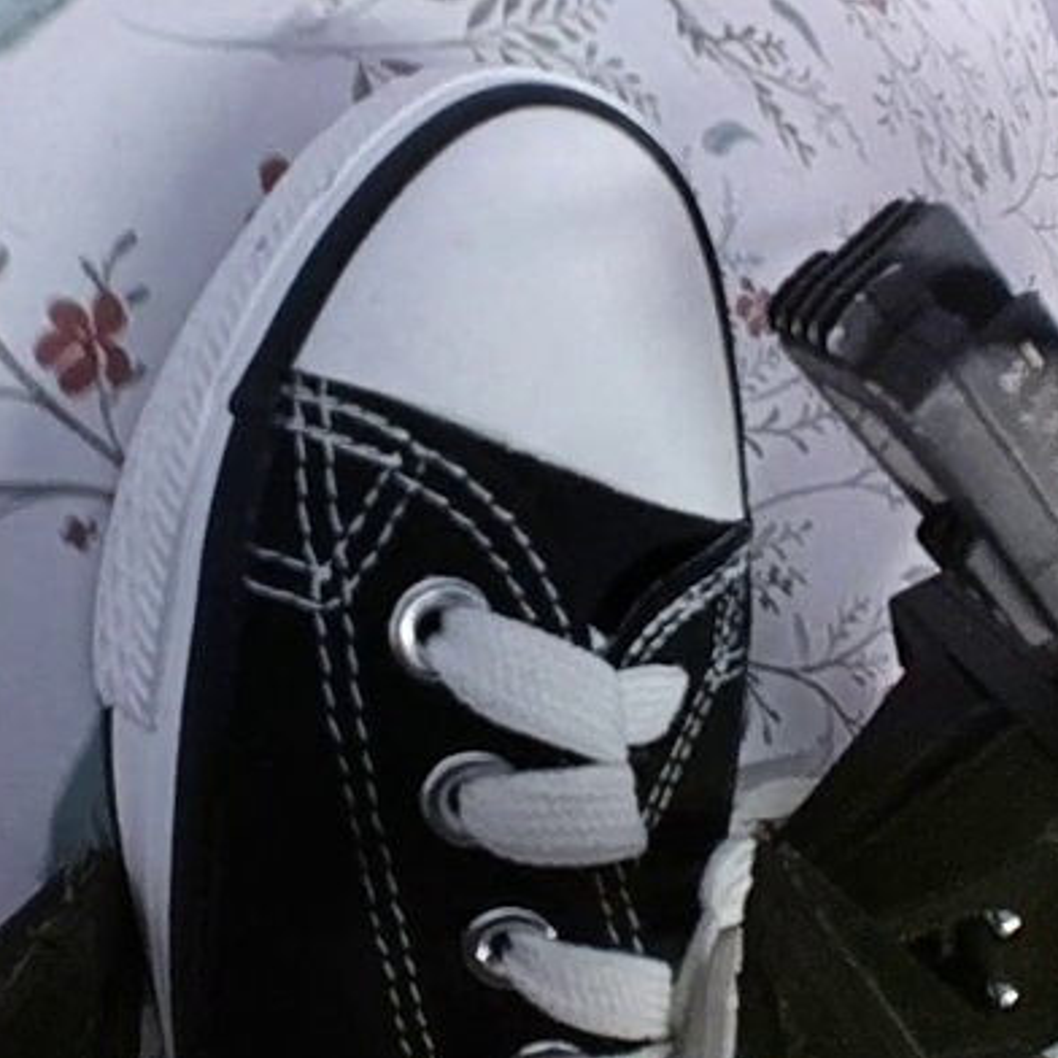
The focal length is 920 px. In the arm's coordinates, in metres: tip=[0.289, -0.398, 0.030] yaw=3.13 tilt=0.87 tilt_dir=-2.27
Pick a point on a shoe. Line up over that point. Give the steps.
Shoe: at (425, 592)
Spot straight below the gripper: (440, 903)
Offset right in the picture: about -0.006 m
Offset up in the picture: about 0.035 m
Picture right, in the arm's axes = (cos(yaw), sin(yaw)) = (cos(3.13), sin(3.13)) = (-1.000, 0.012)
Picture up, in the arm's axes = (-sin(yaw), cos(yaw)) = (-0.012, -1.000)
Move = offset right * picture right + offset up * picture up = -0.006 * (-1.000, 0.012) + 0.035 * (-0.012, -1.000) = (0.006, -0.035) m
Target = tip + move = (0.289, -0.398) + (0.006, -0.035) = (0.295, -0.433) m
Distance to move = sqrt(0.006^2 + (-0.035)^2) = 0.036 m
Lined up already (within 0.02 m)? 0.036 >= 0.02, so no
